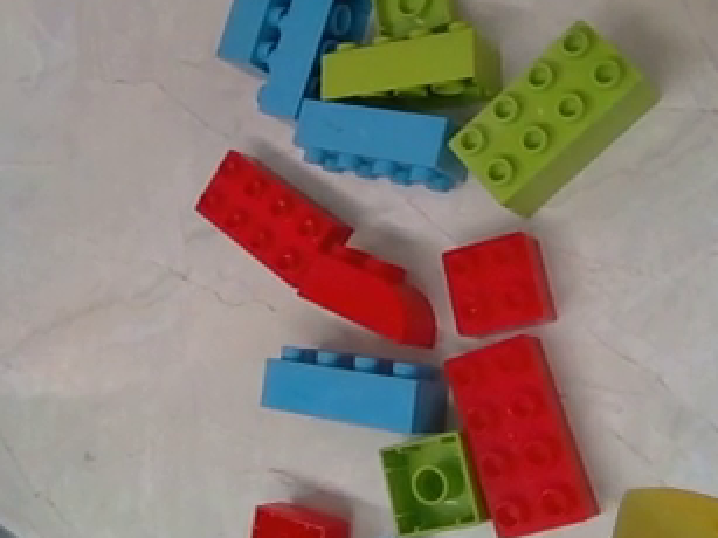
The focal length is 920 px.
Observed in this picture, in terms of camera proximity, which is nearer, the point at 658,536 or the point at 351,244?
the point at 658,536

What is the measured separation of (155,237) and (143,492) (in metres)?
0.117

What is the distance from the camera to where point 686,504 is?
89 mm

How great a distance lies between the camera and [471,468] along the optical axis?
1.075 feet

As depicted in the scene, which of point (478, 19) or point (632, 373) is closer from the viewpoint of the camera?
point (632, 373)

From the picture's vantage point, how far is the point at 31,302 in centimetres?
46.4

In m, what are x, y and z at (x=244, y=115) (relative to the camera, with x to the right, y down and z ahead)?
(-0.053, -0.071, 0.417)

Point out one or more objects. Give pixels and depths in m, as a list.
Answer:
- desk [3, 97]: 0.495 m
- loose legos [373, 141]: 0.349 m

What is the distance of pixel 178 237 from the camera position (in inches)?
16.75

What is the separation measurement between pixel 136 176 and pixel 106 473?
14.1 cm

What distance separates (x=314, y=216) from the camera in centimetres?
37.2

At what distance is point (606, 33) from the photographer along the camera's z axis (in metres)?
0.346

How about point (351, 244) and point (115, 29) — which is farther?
point (115, 29)

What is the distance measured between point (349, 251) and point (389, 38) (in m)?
0.086

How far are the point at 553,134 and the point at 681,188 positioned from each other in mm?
49

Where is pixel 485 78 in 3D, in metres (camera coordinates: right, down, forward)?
(0.047, -0.072, 0.346)

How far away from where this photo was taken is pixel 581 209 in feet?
1.125

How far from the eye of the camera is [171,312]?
0.421 metres
